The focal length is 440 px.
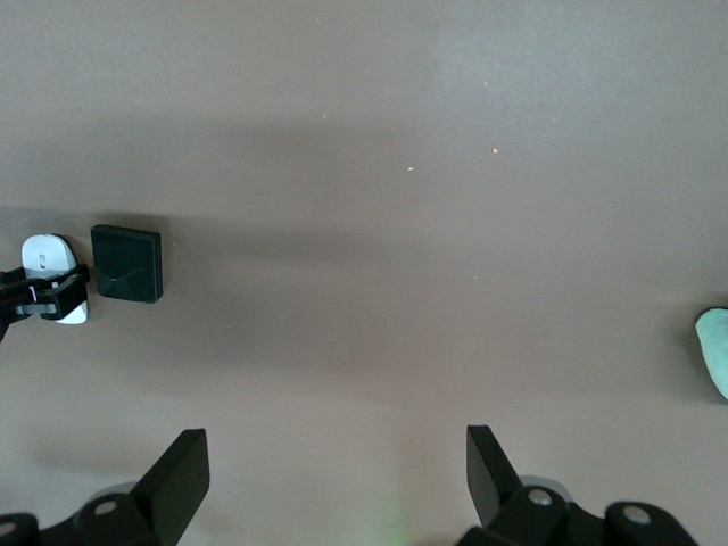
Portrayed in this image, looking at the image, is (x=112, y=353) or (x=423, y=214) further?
(x=112, y=353)

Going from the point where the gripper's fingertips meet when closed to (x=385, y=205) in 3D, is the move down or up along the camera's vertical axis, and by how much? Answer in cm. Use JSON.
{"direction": "up", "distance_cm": 13.1}

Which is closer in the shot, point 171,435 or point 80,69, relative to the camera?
point 80,69

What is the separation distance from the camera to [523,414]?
0.537 m

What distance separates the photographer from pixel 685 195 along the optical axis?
42.3 cm

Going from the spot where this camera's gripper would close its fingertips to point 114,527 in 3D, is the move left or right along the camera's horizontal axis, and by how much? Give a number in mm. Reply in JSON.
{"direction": "left", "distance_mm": 44}

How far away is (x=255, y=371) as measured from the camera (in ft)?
1.797

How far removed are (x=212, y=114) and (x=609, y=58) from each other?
1.221ft

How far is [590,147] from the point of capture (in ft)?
1.361

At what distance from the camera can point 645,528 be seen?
0.297 feet

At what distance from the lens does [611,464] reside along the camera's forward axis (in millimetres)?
554

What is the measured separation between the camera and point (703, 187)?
1.375ft

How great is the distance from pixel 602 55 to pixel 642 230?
174 mm

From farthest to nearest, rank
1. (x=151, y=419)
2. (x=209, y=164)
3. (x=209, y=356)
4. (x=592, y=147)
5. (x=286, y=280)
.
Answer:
1. (x=151, y=419)
2. (x=209, y=356)
3. (x=286, y=280)
4. (x=209, y=164)
5. (x=592, y=147)

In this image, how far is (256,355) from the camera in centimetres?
53.9

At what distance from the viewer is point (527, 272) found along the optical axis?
468 mm

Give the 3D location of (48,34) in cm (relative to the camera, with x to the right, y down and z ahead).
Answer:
(-30.6, -23.1, 41.9)

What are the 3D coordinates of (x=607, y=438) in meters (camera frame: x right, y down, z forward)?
(0.298, 0.202, 0.539)

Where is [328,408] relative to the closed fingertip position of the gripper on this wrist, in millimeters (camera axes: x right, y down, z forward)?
(-38, 111, 395)

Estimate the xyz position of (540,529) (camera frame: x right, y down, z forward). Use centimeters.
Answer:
(3.7, 5.4, 9.3)

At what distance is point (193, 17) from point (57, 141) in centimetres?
20.0

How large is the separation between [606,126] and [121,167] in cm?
48.8

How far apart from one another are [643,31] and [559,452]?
18.50 inches

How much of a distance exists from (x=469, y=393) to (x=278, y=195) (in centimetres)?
32.1

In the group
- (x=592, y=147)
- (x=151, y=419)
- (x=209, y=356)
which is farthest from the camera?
(x=151, y=419)

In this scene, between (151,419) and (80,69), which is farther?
(151,419)

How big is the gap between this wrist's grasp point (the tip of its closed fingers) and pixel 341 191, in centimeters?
32.4
